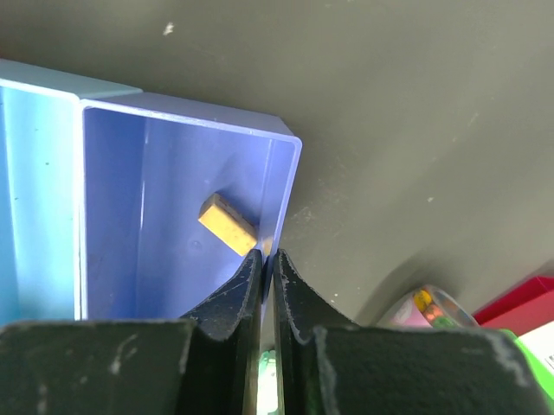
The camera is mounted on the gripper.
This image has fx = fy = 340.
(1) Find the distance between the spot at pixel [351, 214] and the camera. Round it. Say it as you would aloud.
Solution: Eight inches.
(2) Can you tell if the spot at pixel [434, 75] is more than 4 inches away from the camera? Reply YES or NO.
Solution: YES.
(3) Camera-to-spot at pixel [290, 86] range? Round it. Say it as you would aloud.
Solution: Seven inches.
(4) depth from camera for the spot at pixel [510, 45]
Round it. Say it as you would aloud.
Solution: Seven inches.
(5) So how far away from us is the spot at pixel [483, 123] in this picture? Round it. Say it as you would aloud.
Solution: Seven inches.
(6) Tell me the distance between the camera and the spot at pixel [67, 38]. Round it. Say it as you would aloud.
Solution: Seven inches.
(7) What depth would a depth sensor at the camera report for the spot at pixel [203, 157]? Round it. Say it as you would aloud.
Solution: Seven inches.
